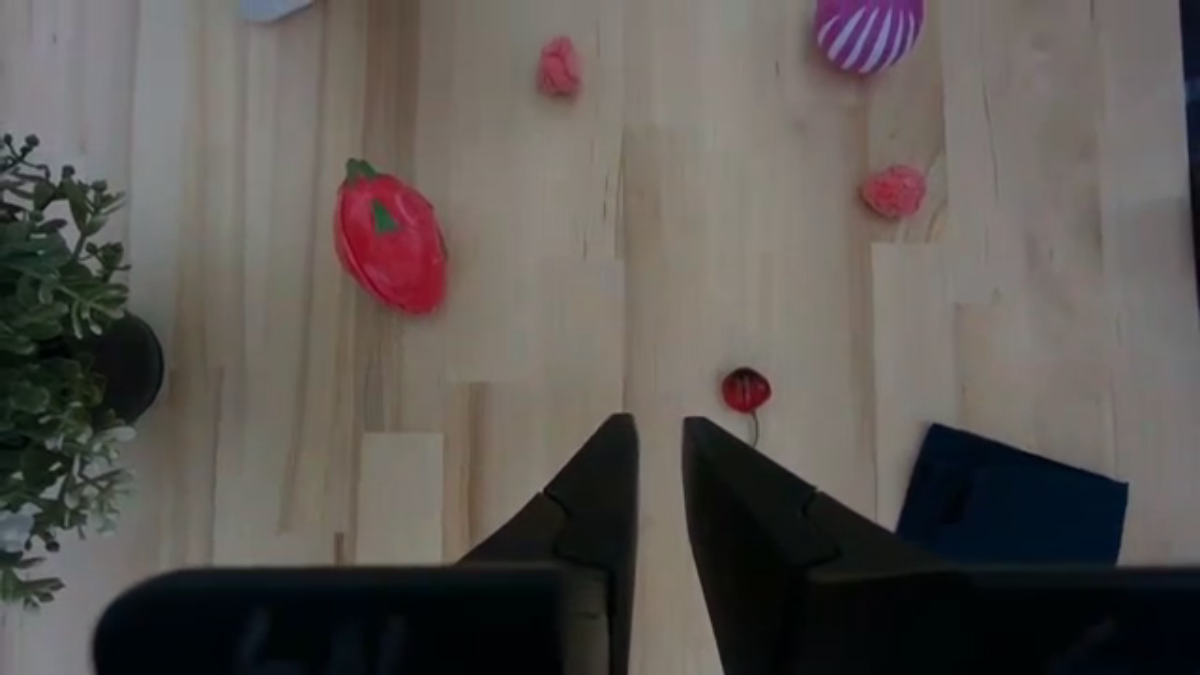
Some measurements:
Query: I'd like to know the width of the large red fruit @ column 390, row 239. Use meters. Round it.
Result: around 0.05 meters
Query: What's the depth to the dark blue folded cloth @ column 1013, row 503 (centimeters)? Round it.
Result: around 32 centimeters
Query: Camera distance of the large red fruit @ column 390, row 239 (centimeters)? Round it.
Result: around 27 centimeters
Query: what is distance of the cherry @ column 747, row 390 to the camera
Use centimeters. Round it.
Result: around 31 centimeters
